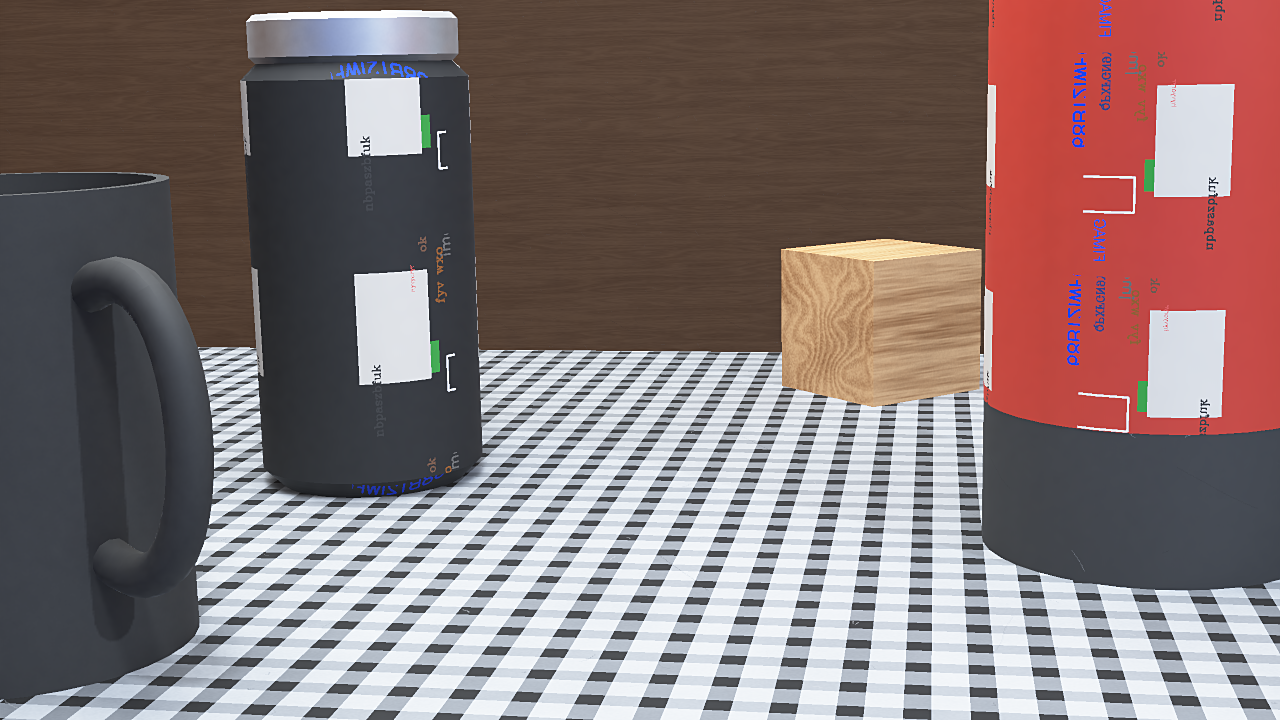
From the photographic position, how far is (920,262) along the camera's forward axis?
663 mm

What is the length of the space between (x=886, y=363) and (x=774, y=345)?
2.915m

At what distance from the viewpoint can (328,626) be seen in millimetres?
417

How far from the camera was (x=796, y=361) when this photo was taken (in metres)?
0.696

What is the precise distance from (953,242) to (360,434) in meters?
3.096

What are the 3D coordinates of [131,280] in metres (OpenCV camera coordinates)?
(-0.105, -0.016, 0.355)

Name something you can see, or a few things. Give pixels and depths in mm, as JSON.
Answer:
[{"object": "mug", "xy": [96, 433], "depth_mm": 375}, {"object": "block", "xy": [881, 320], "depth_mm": 656}]

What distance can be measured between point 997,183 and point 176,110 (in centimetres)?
325.8

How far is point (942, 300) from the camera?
2.206 ft

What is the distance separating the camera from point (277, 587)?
0.449 m

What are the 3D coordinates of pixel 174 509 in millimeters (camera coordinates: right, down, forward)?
(-96, 31, 355)

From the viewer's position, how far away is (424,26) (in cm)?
52.2

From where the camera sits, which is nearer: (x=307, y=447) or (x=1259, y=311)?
(x=1259, y=311)

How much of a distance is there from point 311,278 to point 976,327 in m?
0.285

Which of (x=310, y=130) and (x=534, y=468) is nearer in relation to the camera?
(x=310, y=130)

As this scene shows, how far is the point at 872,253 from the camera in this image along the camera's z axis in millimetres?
675

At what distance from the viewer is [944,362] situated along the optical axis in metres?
0.678

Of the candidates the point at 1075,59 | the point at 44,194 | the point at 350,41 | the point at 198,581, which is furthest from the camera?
the point at 350,41
